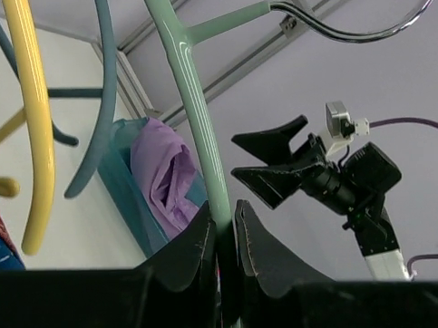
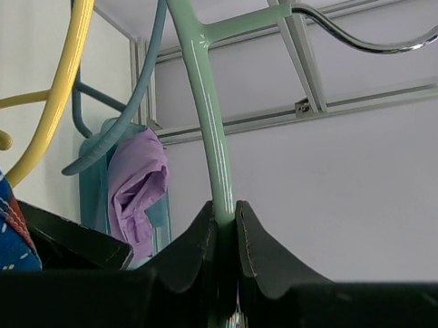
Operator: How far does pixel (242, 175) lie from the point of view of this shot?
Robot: 0.994 m
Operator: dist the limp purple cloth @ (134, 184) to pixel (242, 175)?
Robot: 0.375 m
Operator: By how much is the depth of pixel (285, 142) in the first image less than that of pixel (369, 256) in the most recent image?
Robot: 0.274 m
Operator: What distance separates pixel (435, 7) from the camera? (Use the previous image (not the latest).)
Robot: 0.758 m
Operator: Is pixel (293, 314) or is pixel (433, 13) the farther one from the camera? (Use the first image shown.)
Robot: pixel (433, 13)
